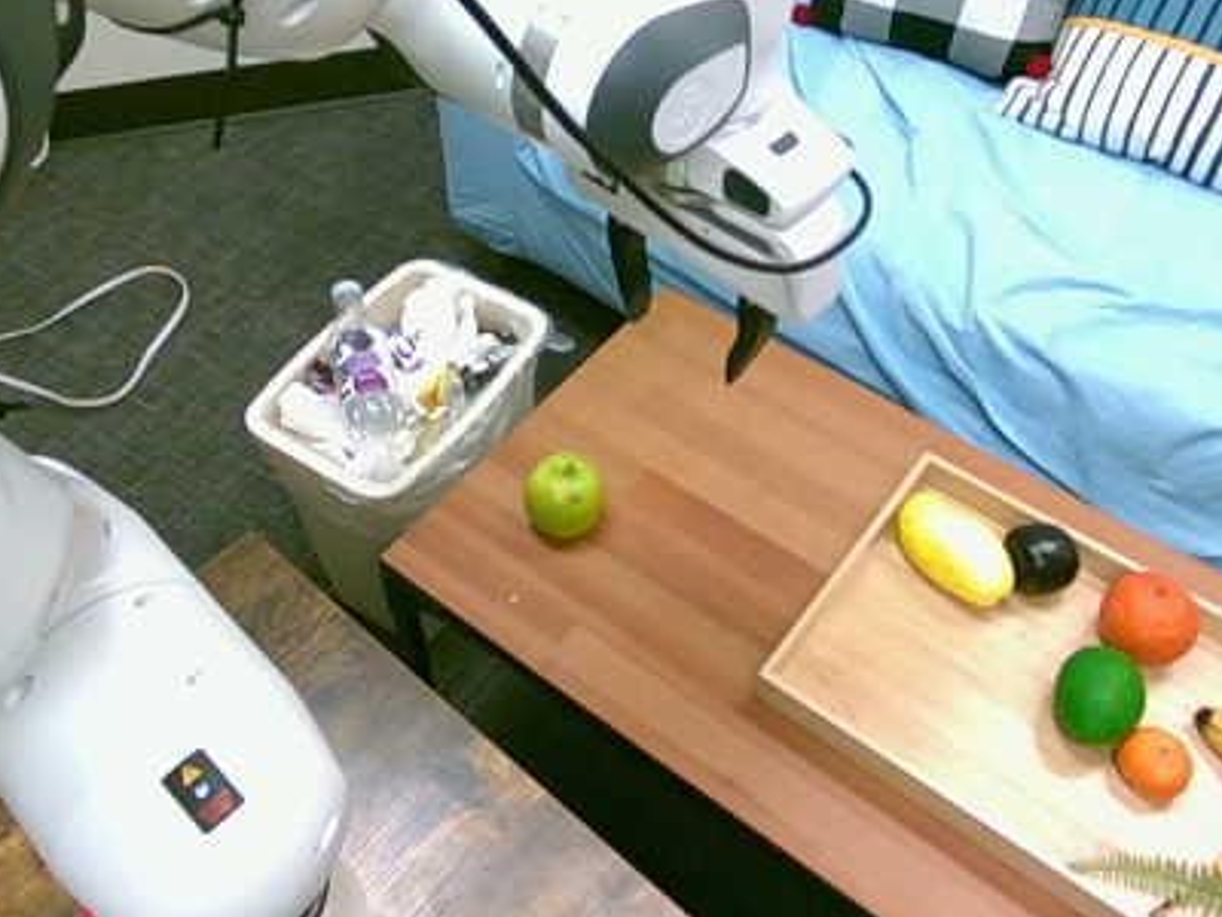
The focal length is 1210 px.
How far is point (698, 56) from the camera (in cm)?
56.0
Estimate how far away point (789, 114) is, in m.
0.68
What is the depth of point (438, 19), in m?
0.60
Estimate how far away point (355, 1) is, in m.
0.38
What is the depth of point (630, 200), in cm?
77.5
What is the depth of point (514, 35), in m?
0.58
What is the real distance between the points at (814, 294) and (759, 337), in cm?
9.2
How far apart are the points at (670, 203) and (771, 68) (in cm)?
11.9
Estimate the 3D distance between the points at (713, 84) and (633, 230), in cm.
22.7
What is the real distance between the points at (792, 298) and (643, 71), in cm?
20.9
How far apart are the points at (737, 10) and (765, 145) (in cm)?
10.3
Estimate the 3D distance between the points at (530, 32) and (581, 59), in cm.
3.3
